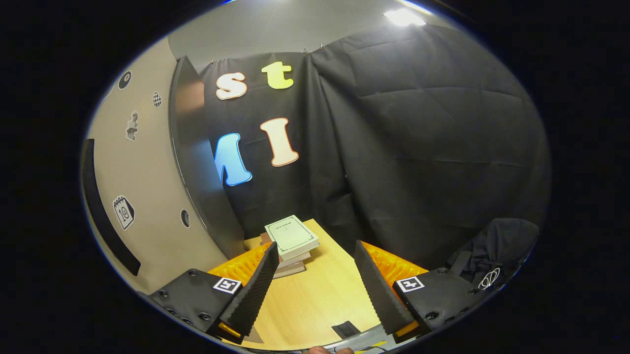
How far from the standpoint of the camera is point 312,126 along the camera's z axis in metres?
0.417

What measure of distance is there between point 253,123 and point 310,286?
0.440m

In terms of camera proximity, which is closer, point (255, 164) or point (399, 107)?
point (399, 107)

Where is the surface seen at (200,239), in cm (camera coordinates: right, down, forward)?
(-13.2, 7.6, 13.3)

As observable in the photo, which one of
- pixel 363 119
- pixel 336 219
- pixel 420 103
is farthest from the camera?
pixel 336 219

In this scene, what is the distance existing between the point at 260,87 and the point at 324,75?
190 millimetres

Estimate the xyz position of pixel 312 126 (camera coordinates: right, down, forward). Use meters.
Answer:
(-0.008, -0.174, 0.416)

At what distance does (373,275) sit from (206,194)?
235mm

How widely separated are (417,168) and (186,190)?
387 millimetres

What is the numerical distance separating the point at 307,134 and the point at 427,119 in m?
0.312

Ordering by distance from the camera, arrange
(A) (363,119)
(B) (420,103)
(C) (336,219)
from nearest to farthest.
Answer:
(B) (420,103)
(A) (363,119)
(C) (336,219)

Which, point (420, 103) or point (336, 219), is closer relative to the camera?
point (420, 103)

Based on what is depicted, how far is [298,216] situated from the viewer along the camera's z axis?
456mm

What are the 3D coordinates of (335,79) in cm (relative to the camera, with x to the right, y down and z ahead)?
(5.6, -31.5, 34.6)

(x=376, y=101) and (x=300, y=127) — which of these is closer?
(x=376, y=101)

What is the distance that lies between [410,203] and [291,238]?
0.872ft

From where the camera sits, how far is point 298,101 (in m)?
0.403

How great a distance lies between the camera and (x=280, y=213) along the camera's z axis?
1.418 feet

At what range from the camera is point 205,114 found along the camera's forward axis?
295mm

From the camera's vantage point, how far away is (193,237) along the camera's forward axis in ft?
0.397

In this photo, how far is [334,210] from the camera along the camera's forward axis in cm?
46.0

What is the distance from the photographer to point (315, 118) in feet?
1.348

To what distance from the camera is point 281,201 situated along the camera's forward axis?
1.407ft
